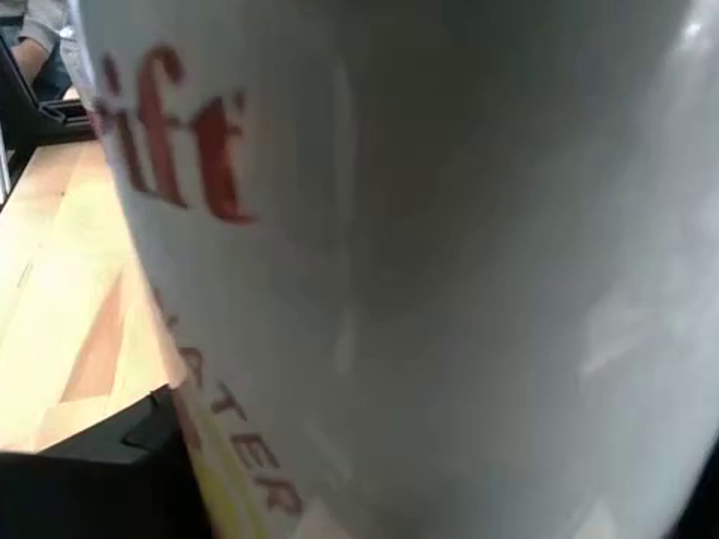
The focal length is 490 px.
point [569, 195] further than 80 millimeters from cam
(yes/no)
no
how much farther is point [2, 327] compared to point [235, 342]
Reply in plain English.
301 millimeters, approximately.
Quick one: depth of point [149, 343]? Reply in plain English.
338 millimeters, roughly.
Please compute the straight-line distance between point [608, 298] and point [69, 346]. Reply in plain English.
About 371 millimeters.
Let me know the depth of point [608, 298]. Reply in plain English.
48 millimeters from the camera.
